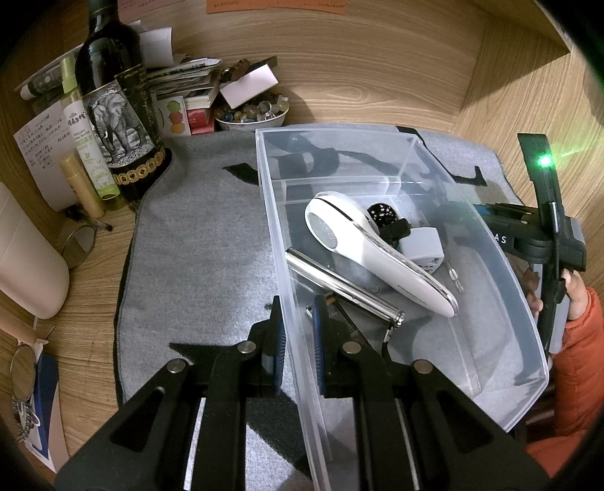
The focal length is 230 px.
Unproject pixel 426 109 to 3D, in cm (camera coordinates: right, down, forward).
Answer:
(26.2, -28.8, 38.0)

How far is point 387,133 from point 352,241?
0.368 feet

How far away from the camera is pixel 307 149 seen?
193mm

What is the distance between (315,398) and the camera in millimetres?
128

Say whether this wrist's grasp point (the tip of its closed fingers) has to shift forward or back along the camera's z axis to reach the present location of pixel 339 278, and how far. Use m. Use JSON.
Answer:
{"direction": "forward", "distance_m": 0.034}

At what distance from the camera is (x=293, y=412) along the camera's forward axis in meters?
0.124

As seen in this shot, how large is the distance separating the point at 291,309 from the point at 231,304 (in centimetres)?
8.8

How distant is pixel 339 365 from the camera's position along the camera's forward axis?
0.071 m

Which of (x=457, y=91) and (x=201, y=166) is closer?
(x=201, y=166)

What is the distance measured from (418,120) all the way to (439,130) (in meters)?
0.076

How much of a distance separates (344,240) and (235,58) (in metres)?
0.318

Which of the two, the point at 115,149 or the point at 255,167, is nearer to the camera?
the point at 115,149

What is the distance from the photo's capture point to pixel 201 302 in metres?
0.164

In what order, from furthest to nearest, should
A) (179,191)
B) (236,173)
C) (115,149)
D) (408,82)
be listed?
(408,82)
(236,173)
(179,191)
(115,149)

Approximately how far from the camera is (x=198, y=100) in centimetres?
21.3

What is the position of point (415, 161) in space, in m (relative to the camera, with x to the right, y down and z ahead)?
(0.114, -0.085, 0.205)

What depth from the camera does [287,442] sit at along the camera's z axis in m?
0.110

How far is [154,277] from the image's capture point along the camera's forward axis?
172 millimetres

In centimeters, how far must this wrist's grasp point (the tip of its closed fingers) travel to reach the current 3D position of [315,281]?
4.0

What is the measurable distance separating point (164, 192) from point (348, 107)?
1.113 feet

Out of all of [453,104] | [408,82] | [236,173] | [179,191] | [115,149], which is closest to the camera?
[115,149]

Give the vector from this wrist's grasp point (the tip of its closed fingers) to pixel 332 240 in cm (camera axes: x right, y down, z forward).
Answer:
(2.3, -3.8, 4.7)

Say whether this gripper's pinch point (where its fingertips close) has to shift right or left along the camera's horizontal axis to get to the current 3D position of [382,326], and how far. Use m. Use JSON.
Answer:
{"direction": "right", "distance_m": 0.061}

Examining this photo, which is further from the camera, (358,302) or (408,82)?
(408,82)

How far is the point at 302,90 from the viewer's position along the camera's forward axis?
32.5 cm

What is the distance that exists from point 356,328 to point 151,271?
17.8 centimetres

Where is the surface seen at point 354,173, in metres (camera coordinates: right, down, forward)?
(0.053, -0.073, 0.225)
